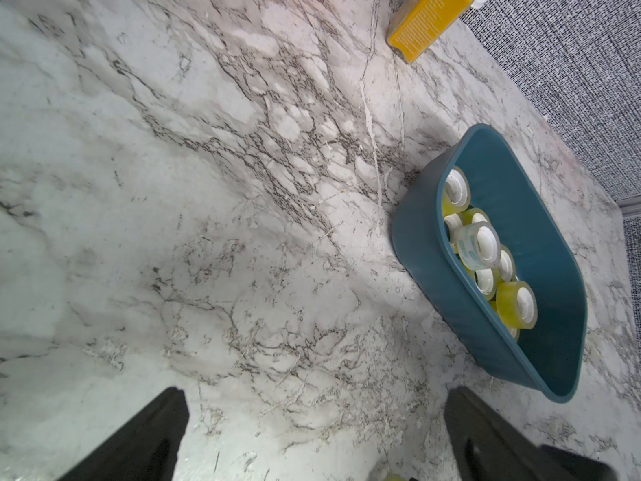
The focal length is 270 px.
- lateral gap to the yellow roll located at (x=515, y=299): 0.21 metres right
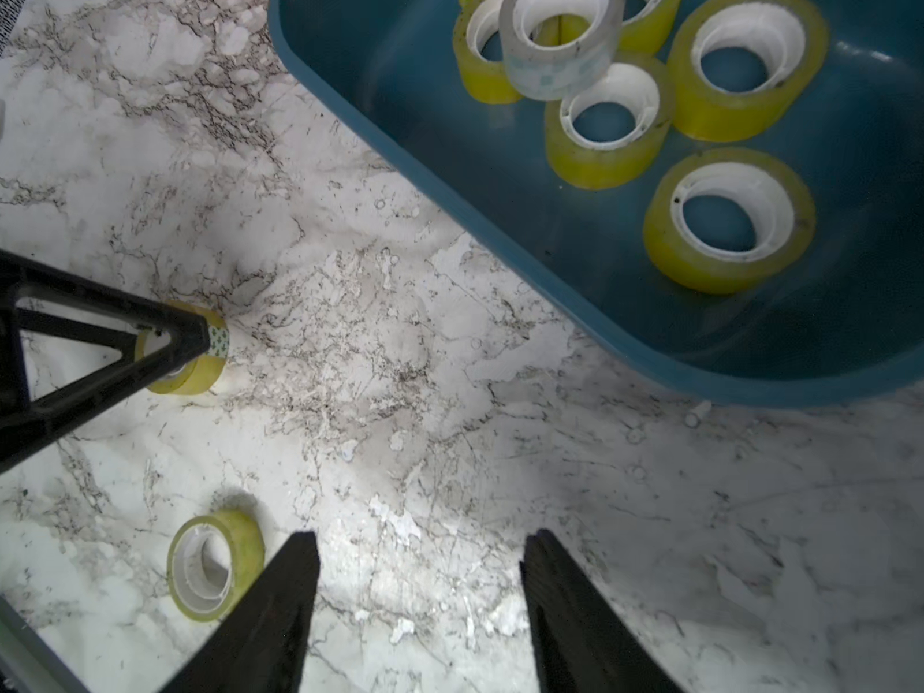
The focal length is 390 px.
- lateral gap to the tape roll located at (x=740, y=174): 0.11 metres right
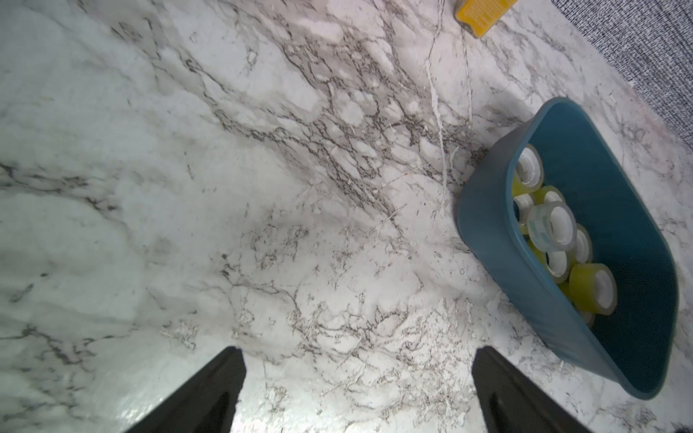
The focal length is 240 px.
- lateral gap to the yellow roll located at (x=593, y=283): 0.24 metres right
